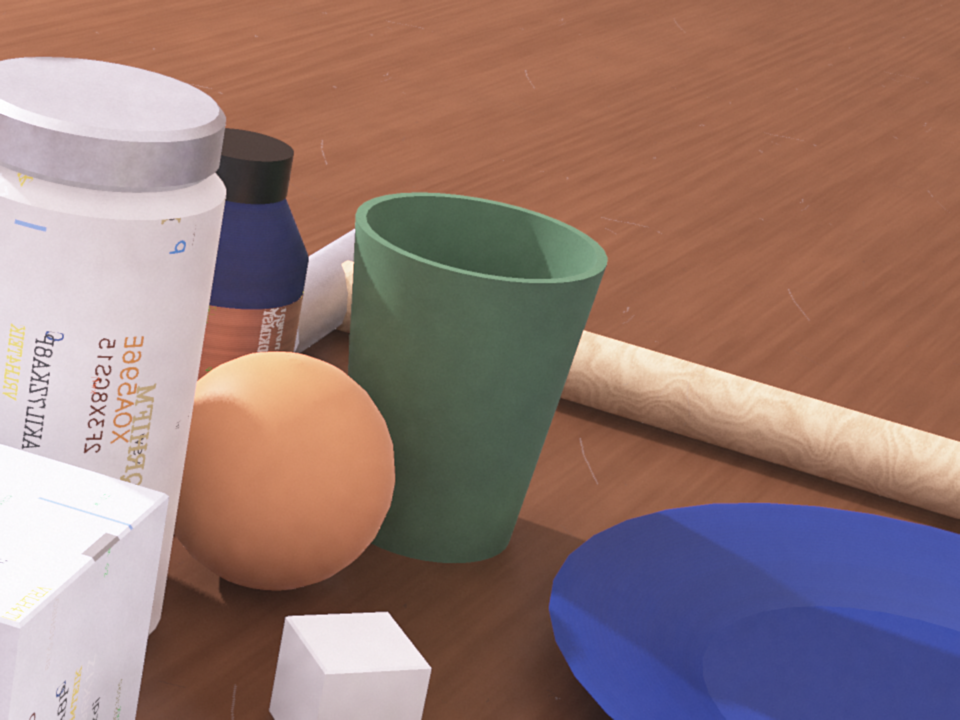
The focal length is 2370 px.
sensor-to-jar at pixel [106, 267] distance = 54.7 centimetres
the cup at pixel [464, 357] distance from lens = 65.8 centimetres
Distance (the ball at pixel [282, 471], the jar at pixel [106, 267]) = 9.3 centimetres
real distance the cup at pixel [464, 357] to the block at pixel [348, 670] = 12.4 centimetres
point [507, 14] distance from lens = 139.2 centimetres
